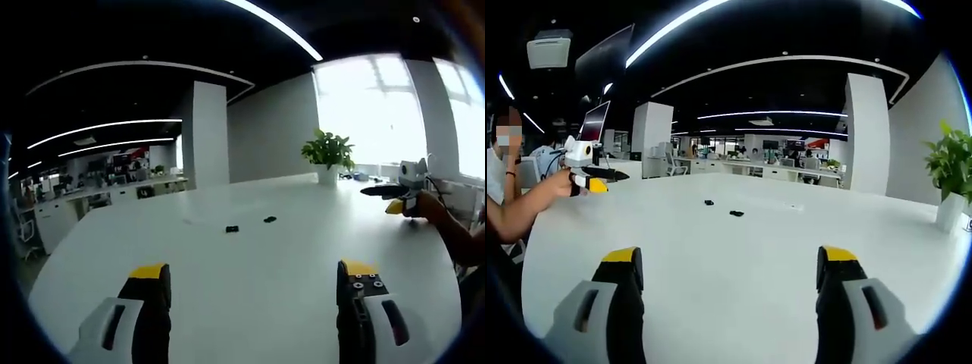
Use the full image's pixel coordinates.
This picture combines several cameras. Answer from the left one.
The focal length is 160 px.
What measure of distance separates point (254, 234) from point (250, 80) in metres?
3.375

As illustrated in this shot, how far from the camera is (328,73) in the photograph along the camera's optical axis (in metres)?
1.948

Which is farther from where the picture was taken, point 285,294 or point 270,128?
point 270,128

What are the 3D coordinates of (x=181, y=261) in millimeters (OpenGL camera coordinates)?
(-115, -118, -235)

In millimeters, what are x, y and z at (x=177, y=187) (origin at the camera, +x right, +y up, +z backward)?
(-1643, 101, -3394)

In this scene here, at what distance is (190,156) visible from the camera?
8.757ft

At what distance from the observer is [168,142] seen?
498.6 cm

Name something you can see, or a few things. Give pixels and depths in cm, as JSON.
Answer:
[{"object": "broad white table", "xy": [250, 257], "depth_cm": 25.0}]

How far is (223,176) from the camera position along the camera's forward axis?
3.014m

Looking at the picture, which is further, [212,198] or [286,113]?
[286,113]

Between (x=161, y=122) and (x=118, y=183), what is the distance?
2.429 meters

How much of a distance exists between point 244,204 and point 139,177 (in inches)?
155.76

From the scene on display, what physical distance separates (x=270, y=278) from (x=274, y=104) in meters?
3.157

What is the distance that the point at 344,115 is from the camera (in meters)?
2.003

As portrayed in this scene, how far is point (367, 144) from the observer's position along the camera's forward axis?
5.981 ft

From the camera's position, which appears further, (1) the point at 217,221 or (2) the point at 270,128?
(2) the point at 270,128

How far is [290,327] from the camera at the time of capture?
112 millimetres

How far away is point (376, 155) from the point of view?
175.4cm
